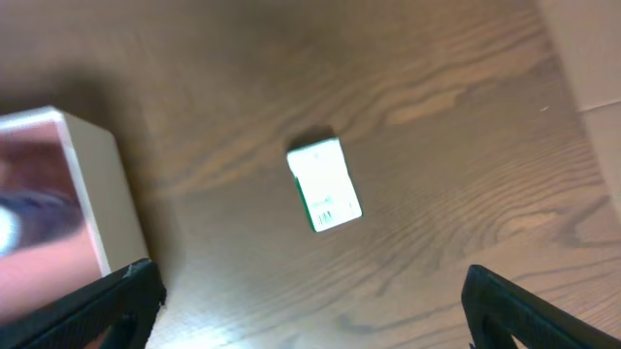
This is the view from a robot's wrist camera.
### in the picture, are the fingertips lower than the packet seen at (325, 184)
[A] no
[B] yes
B

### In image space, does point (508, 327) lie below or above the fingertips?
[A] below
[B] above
A

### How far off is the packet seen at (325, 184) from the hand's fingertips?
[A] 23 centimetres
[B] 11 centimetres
A

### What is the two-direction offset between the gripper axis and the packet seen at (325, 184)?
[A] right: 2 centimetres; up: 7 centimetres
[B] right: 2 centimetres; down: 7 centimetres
B

